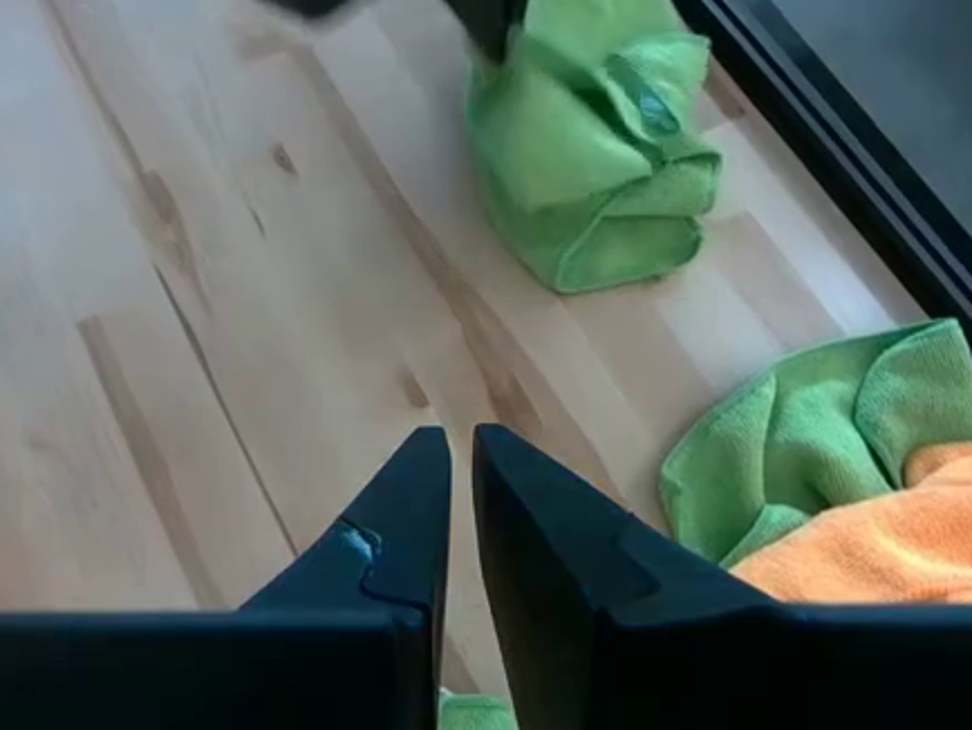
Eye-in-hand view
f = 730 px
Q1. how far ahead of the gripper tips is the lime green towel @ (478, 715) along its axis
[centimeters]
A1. 11.5 cm

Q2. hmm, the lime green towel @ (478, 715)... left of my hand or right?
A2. right

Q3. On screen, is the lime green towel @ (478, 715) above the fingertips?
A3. no

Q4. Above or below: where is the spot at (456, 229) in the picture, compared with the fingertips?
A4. above

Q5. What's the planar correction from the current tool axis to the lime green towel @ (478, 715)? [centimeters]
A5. right 1.7 cm, down 17.8 cm

